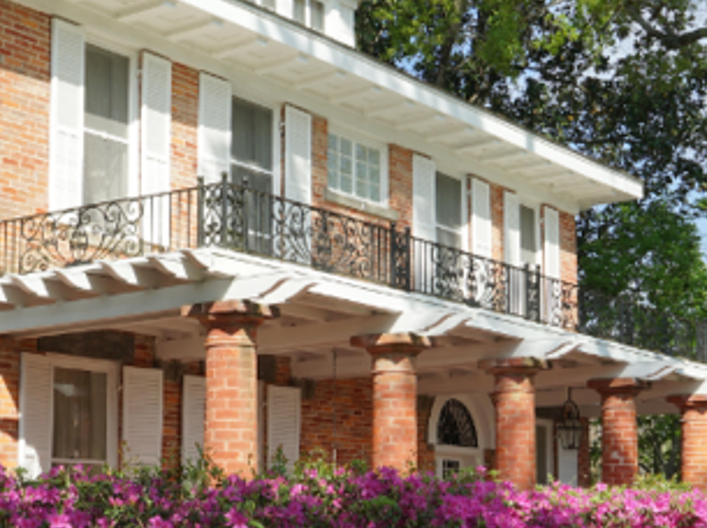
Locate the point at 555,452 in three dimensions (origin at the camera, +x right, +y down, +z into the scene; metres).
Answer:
(4.05, 3.84, 26.18)

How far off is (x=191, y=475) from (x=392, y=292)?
26.2 feet

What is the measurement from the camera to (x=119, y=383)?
15.5 metres

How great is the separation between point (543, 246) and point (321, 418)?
6323 millimetres

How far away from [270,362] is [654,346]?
7.17 m

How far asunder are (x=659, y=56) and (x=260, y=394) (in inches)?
555

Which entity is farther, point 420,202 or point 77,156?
point 420,202

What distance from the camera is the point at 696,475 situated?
2131cm

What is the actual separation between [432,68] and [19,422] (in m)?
20.0

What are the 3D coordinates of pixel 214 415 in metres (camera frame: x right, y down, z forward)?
(-1.38, 1.50, 12.51)

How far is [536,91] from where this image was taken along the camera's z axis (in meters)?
34.2

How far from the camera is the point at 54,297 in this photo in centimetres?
1279

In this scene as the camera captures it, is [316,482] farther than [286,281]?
No

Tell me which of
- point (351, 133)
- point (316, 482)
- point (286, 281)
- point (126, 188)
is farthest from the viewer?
point (351, 133)

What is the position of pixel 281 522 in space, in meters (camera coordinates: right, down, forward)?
(-0.35, 1.26, 6.13)

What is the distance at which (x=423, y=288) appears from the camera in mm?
18173

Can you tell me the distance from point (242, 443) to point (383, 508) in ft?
19.3

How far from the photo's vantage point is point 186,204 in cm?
1536

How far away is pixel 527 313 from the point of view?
2006 cm

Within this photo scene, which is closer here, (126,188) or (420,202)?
(126,188)

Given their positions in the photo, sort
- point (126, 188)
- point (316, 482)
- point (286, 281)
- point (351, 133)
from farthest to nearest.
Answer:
point (351, 133) > point (126, 188) > point (286, 281) > point (316, 482)

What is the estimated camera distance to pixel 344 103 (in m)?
18.3

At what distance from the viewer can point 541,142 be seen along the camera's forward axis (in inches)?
846
